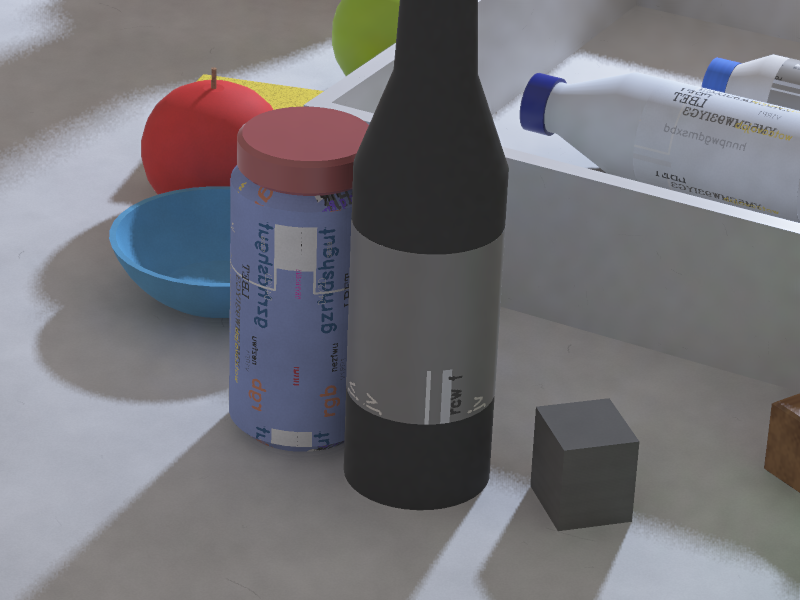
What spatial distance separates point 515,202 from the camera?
1.18 m

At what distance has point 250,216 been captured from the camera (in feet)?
3.40

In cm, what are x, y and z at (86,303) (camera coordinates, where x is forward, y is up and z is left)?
(119.0, -0.2, 14.2)

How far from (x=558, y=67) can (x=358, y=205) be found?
1.515 feet

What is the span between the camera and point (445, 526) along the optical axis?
40.87 inches

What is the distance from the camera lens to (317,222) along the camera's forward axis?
1027 mm

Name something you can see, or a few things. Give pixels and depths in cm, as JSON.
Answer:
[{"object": "bottle", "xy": [676, 137], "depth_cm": 127.5}, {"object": "jar", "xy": [291, 276], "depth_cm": 103.9}]

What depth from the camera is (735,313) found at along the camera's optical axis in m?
1.14

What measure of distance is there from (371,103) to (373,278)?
25.8 centimetres

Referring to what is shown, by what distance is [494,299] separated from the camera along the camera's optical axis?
3.349ft

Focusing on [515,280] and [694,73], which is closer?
[515,280]

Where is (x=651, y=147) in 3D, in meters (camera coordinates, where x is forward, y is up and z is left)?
(1.281, 0.075, -0.123)

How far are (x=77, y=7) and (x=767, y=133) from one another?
1.460 feet

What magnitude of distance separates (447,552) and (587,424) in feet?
0.25

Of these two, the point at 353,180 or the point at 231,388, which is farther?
the point at 231,388

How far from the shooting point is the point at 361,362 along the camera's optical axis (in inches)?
40.54

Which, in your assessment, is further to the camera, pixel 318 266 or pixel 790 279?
pixel 790 279

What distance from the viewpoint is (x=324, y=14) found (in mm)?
1508
